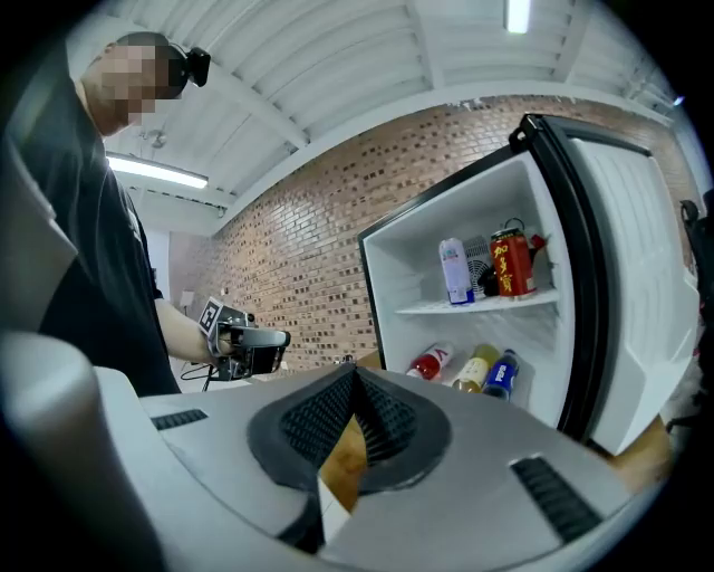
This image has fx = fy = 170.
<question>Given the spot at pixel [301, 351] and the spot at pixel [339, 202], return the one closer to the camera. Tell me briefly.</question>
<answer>The spot at pixel [339, 202], it seems.</answer>
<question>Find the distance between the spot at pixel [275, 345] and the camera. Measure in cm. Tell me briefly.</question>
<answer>Around 24 cm.</answer>
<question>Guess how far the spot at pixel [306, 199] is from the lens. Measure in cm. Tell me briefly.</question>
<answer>About 163 cm from the camera.</answer>
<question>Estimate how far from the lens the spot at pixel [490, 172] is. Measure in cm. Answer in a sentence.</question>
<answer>That's 20 cm.</answer>
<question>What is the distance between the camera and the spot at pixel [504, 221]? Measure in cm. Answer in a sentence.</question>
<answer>I'd estimate 34 cm.</answer>
